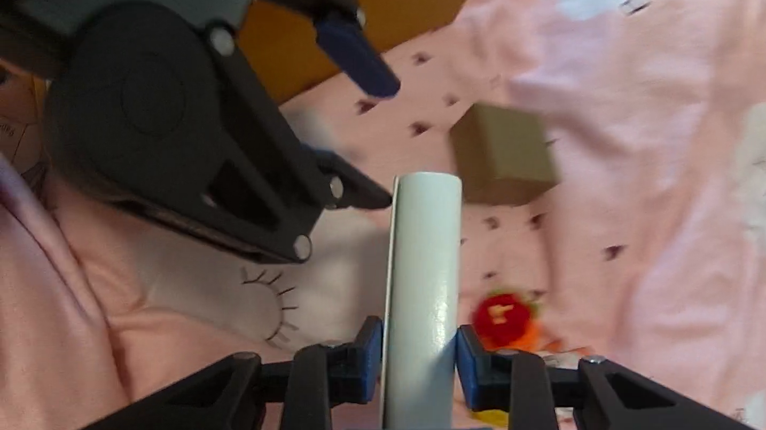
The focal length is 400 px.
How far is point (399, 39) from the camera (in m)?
0.282
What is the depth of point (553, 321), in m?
0.269
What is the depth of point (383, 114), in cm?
26.8
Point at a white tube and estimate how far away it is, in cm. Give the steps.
Pixel: (424, 281)
Edge pixels: (386, 300), (457, 303)
Size in the image = sqrt((457 - 386)^2 + (303 - 300)^2) = 71 px
Actual size: about 2.5 cm
Distance from the camera = focal length * actual size / size in the image = 400 * 2.5 / 71 = 14.1 cm
